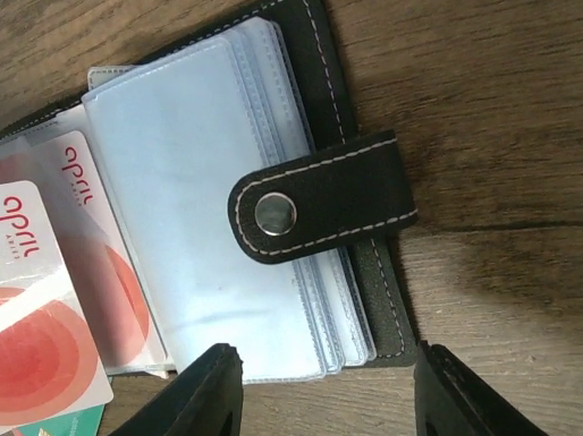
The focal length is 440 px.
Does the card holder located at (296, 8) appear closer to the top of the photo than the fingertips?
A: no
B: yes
B: yes

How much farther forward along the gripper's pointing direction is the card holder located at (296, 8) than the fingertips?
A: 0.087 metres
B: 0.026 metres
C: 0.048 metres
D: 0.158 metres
C: 0.048 metres

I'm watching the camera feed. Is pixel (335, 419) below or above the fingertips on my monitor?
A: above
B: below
B: below

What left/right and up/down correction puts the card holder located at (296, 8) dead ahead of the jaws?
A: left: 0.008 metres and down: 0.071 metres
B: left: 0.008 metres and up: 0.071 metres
B: left: 0.008 metres and up: 0.071 metres

